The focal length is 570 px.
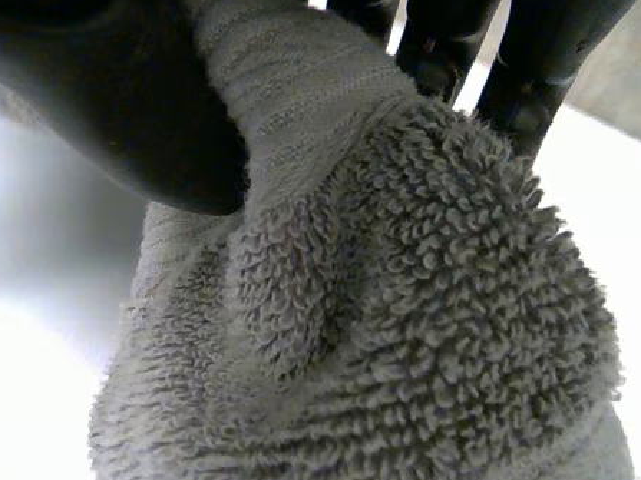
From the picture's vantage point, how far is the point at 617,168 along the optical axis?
539mm

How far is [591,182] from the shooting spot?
1.649 ft

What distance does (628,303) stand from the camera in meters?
0.374

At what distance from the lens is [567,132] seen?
0.589 meters

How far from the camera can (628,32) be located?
59.8cm

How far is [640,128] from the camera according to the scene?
0.614 m
